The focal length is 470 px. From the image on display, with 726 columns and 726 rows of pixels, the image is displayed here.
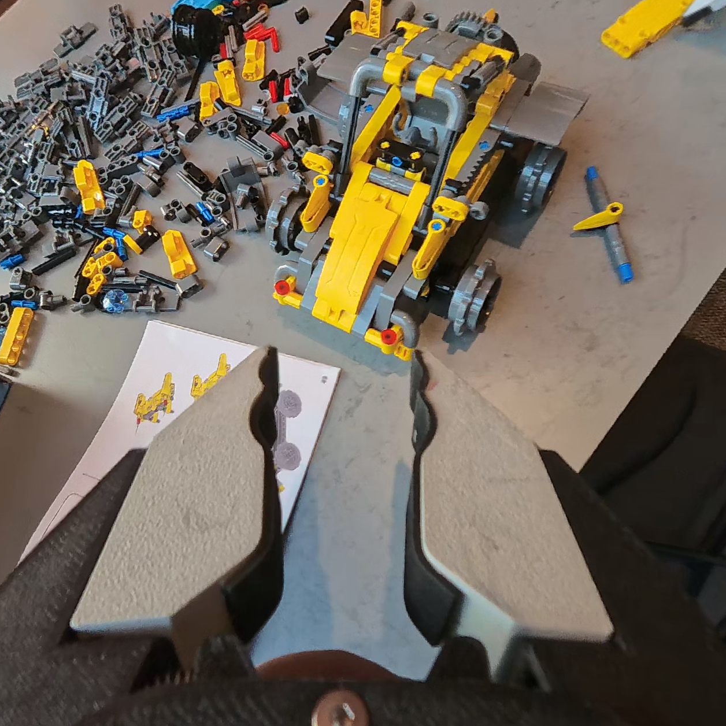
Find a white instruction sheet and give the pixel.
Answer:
[207,377]

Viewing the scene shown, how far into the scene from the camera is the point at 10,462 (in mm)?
268

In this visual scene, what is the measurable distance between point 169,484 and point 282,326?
20.0cm

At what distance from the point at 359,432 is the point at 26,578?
7.46 inches

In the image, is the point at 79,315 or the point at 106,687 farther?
the point at 79,315

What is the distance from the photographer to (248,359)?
12.0 cm

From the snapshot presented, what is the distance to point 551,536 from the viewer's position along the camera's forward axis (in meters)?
0.074

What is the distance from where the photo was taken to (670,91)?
0.968ft

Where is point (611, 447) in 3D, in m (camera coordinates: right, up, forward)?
(0.182, -0.064, 0.347)

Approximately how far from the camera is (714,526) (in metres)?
0.289

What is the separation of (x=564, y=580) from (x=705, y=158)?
300mm

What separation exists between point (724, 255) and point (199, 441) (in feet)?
0.930

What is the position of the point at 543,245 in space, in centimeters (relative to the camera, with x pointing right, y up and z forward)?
(10.0, 6.4, 27.1)

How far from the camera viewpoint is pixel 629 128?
0.291 m

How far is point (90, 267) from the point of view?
1.002ft

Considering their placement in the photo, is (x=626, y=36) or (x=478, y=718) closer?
(x=478, y=718)

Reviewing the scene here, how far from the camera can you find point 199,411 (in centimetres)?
10.1
